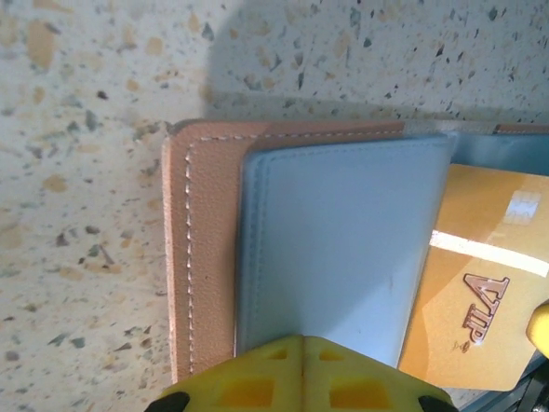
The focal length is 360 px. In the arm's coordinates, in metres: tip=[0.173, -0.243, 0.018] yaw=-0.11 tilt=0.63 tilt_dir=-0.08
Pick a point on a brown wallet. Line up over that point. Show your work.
Brown wallet: pixel (200, 252)
Spot straight below the gripper: (281, 334)
Error right in the image ≈ -0.021 m
Error up in the image ≈ 0.036 m
Image right, in the arm's axes = (cos(yaw), sin(yaw)) = (cos(-0.11), sin(-0.11)) = (0.994, -0.110)
Image up, in the arm's axes = (-sin(yaw), cos(yaw)) = (0.110, 0.994)
Move = error right · image right + error up · image up = -0.021 · (0.994, -0.110) + 0.036 · (0.110, 0.994) = (-0.017, 0.038) m
New position = tip + move = (0.173, -0.243) + (-0.017, 0.038) = (0.156, -0.205) m
Length of the move = √((-0.017)² + 0.038²) = 0.042 m
Lined up before moving (within 0.02 m)? 0.042 ≥ 0.02, so no
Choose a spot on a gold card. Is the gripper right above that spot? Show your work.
Gold card: pixel (483, 308)
Spot straight below the gripper: (281, 334)
Error right in the image ≈ 0.065 m
Error up in the image ≈ -0.007 m (as if seen from straight overhead; perspective puts the point's pixel above the landing spot)
Image right, in the arm's axes = (cos(yaw), sin(yaw)) = (cos(-0.11), sin(-0.11)) = (0.994, -0.110)
Image up, in the arm's axes = (-sin(yaw), cos(yaw)) = (0.110, 0.994)
Move = error right · image right + error up · image up = 0.065 · (0.994, -0.110) + (-0.007) · (0.110, 0.994) = (0.064, -0.014) m
New position = tip + move = (0.173, -0.243) + (0.064, -0.014) = (0.237, -0.257) m
Length of the move = √(0.064² + (-0.014)²) = 0.066 m
Lined up (within 0.02 m)? 0.066 ≥ 0.02, so no
